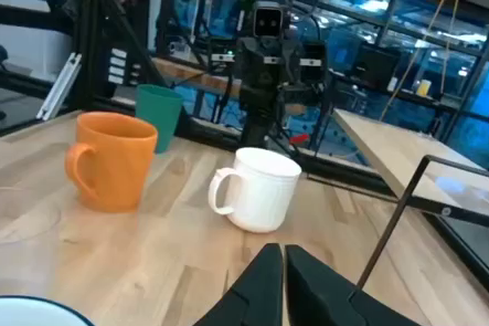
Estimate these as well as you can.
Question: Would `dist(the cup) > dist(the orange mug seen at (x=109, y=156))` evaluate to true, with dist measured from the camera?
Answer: Yes

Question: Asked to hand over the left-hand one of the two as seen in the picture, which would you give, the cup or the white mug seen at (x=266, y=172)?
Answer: The cup

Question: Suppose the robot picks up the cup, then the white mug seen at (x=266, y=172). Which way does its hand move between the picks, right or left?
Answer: Right

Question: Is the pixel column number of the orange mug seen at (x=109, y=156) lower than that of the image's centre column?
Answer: Yes

